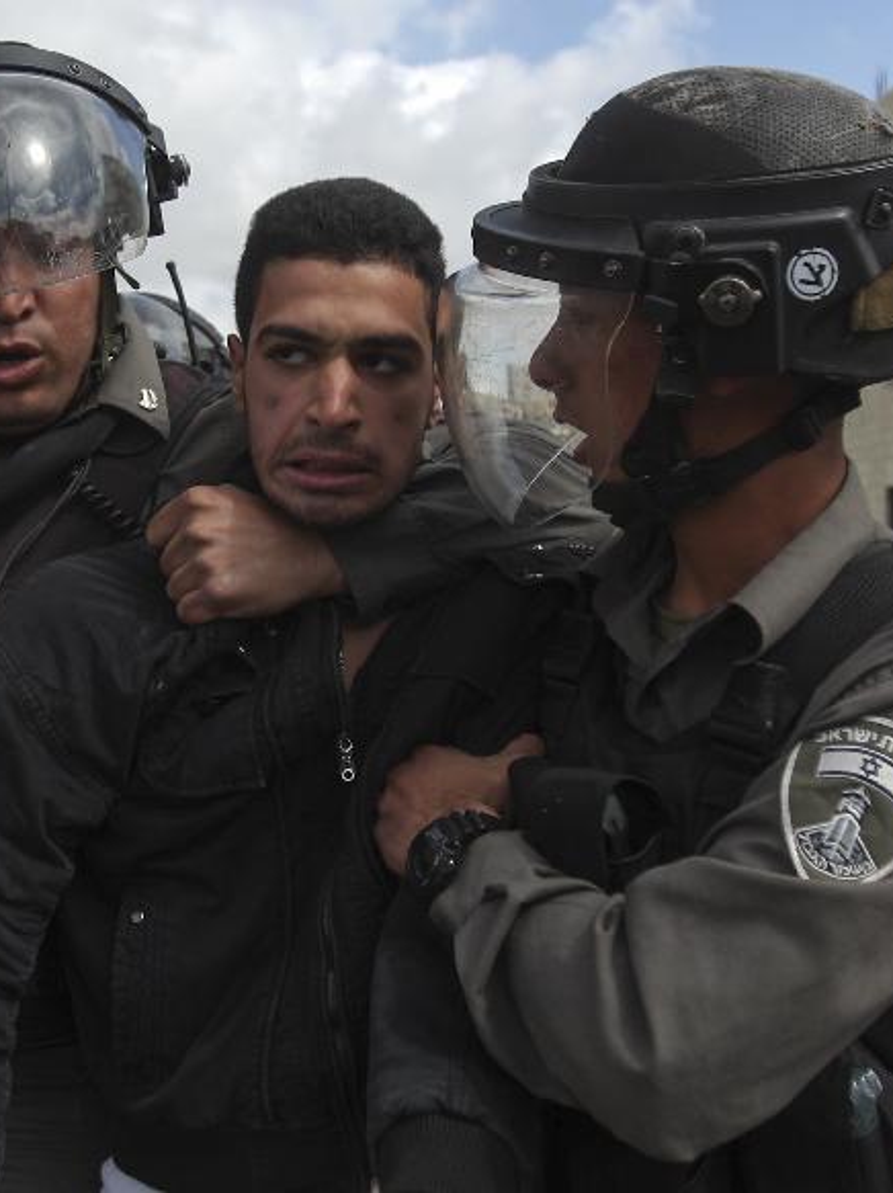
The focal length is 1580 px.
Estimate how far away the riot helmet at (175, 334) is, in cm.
403.9
